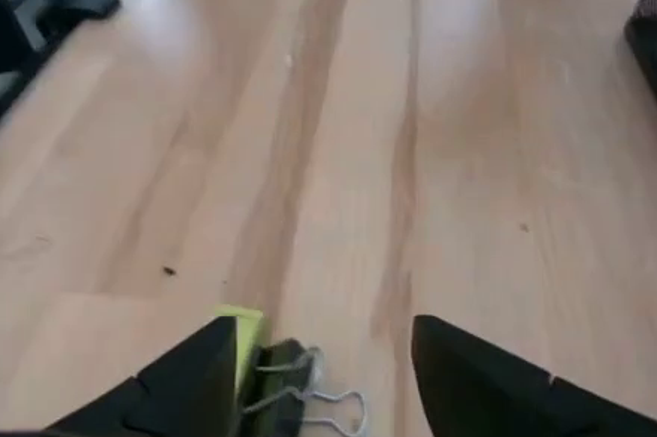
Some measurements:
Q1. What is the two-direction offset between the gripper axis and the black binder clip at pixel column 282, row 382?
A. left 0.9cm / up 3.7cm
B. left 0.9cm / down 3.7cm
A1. B

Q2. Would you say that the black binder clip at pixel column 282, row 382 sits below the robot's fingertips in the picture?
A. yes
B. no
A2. A

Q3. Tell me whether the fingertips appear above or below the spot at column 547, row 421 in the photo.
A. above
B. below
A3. A

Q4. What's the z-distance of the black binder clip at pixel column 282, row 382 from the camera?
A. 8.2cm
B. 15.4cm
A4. B

